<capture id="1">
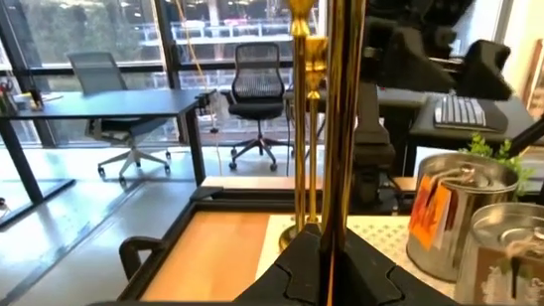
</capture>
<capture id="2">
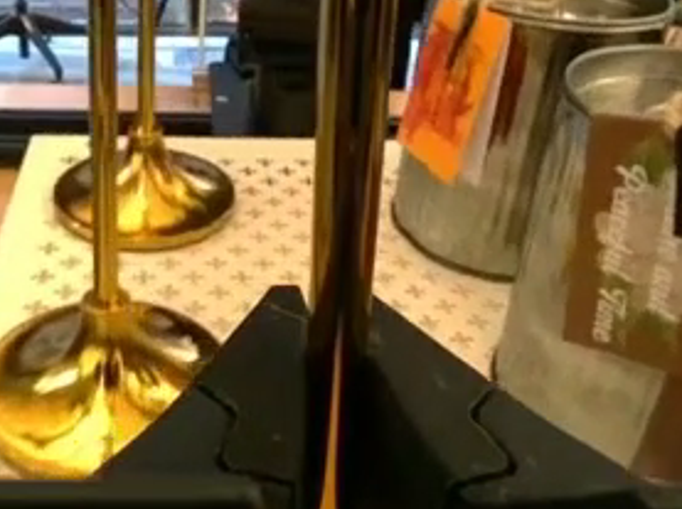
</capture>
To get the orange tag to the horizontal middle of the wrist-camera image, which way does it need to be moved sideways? left
